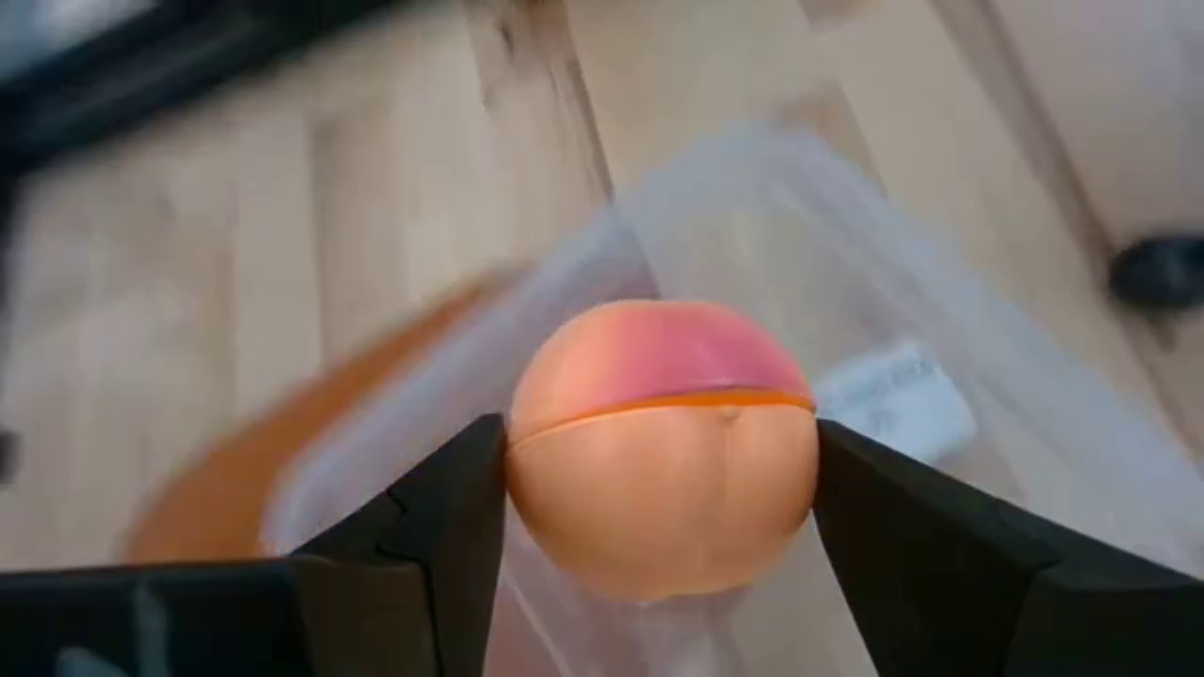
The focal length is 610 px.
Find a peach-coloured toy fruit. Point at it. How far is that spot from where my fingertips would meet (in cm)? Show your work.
Where the fingertips would meet: at (655, 448), depth ≈ 10.9 cm
Peach-coloured toy fruit: at (663, 459), depth ≈ 8.4 cm
Ahead = object depth - fingertip depth = 8.4 - 10.9 = -2.5 cm
Right of the fingertips ≈ -0.1 cm
Down from the fingertips ≈ -0.3 cm
Straight-line distance = √(ahead² + right² + down²) = √((-2.5)² + (-0.1)² + (-0.3)²) = 2.5 cm
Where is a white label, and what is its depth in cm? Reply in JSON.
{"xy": [888, 393], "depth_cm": 19.3}
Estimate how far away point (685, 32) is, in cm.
25.4
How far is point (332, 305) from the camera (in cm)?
26.3
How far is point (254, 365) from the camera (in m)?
0.265
